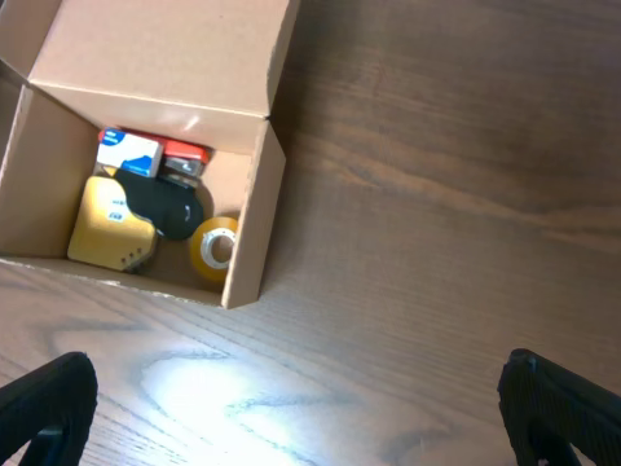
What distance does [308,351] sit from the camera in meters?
0.366

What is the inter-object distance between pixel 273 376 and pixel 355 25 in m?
0.331

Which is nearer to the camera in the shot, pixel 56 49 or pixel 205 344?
pixel 56 49

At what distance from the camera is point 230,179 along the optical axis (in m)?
0.385

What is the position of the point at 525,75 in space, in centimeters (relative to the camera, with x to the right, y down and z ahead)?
(19.1, -14.0, 37.8)

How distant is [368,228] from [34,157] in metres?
0.282

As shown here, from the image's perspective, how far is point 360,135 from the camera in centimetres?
38.4

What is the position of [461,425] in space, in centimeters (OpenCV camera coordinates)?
(12.4, 15.8, 34.9)

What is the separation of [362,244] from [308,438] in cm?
17.3

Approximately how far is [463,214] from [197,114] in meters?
0.236

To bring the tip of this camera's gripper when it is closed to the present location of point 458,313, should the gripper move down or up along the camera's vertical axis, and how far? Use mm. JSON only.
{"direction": "down", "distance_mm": 34}

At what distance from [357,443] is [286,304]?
13.0cm

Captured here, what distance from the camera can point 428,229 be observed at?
1.213ft

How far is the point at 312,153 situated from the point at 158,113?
13.8 cm

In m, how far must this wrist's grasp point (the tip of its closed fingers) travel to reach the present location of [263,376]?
0.288

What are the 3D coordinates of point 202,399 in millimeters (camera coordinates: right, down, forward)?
(-96, 147, 368)

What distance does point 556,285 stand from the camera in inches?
14.02

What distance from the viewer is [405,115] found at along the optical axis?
15.06 inches

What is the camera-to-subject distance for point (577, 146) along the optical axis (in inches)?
14.48

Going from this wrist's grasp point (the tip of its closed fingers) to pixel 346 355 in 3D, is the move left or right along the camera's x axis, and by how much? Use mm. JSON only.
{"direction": "right", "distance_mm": 35}

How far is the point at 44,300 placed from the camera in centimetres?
38.9

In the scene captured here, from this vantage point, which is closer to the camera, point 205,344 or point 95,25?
point 95,25

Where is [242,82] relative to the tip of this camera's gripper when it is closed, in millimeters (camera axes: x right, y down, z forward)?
(-44, -141, 199)

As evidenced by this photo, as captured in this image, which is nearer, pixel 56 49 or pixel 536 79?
pixel 56 49

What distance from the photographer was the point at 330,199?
37.9 centimetres
